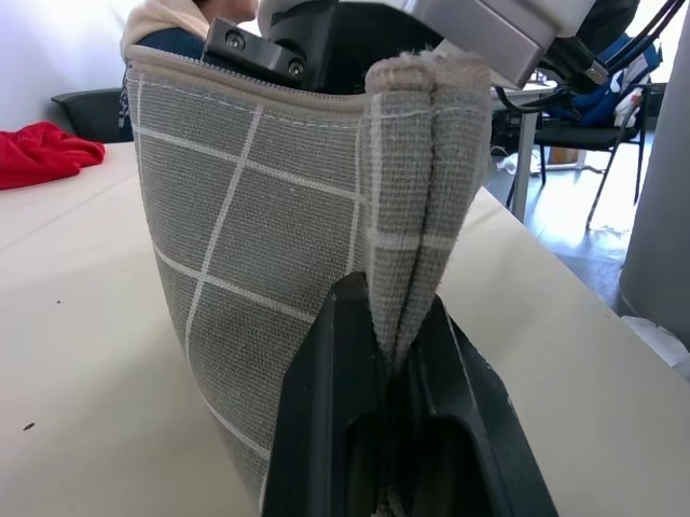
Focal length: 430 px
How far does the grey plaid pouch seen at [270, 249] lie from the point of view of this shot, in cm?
10.9 centimeters

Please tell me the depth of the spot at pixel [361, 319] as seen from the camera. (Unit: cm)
6.6 centimeters

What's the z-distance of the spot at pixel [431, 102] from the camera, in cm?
6.6 centimeters

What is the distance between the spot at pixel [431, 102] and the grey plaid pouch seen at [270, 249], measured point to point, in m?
0.058 meters

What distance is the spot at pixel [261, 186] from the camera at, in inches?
4.4 inches

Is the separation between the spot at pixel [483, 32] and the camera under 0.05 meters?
No

